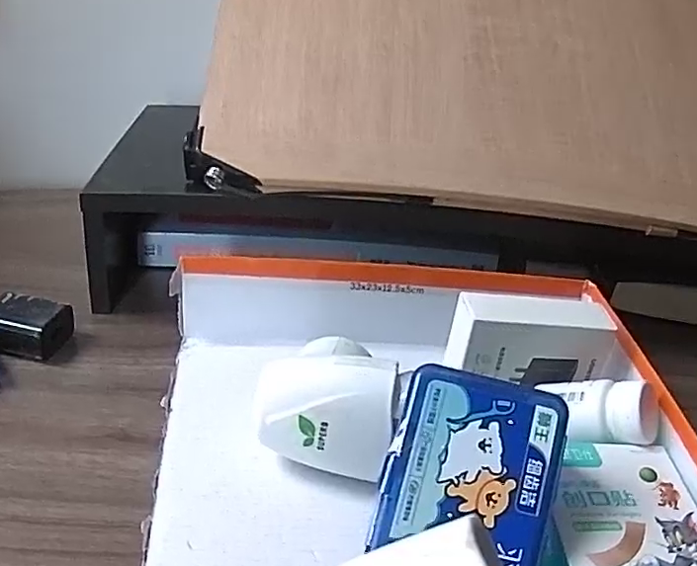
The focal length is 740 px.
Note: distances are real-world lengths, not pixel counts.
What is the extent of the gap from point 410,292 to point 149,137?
0.698 feet

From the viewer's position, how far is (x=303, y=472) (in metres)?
0.314

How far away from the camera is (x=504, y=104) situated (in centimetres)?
44.3

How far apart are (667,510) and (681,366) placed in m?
0.190

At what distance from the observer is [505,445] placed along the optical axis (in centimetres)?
24.6

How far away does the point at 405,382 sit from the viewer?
0.976ft

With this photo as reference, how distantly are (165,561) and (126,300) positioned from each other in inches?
8.23

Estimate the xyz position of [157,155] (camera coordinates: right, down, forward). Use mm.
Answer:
(-118, -83, 449)

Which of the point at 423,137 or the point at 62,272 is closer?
the point at 423,137

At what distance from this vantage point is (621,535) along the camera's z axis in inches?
9.92

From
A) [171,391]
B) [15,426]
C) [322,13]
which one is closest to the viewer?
[15,426]

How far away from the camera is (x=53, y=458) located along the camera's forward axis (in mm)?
310

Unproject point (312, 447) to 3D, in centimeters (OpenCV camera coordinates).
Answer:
(-1.5, 6.7, 29.4)

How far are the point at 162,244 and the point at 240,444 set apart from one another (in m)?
0.189

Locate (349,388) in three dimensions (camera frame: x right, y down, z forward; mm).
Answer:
(0, 41, 288)

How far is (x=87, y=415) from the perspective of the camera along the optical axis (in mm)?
340

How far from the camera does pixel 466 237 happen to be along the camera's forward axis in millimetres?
460

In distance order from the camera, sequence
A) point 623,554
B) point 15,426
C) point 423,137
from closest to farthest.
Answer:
1. point 623,554
2. point 15,426
3. point 423,137

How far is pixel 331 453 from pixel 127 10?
42.4 centimetres

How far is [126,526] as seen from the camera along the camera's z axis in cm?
27.9

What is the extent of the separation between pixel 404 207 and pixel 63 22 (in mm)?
349

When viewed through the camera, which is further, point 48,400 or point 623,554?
point 48,400
